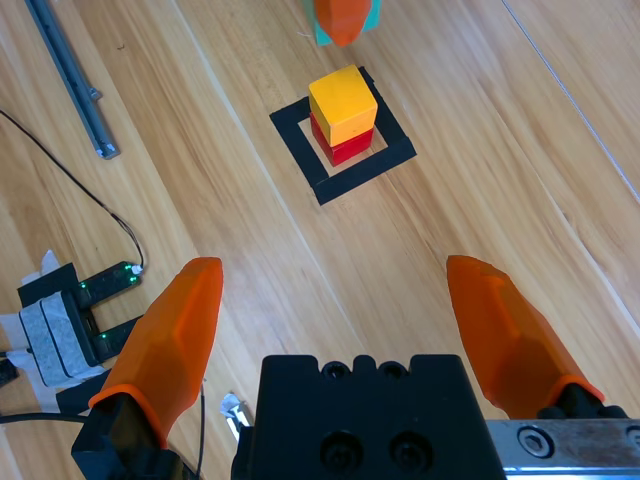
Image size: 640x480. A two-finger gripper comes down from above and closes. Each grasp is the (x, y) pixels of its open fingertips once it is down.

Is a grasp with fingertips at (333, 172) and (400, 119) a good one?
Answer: No

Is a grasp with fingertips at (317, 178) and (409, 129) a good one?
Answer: No

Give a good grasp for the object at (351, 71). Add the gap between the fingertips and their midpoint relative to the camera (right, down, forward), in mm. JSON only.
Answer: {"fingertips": [[315, 70], [366, 160]], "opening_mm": 90, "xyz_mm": [17, -111, 324]}

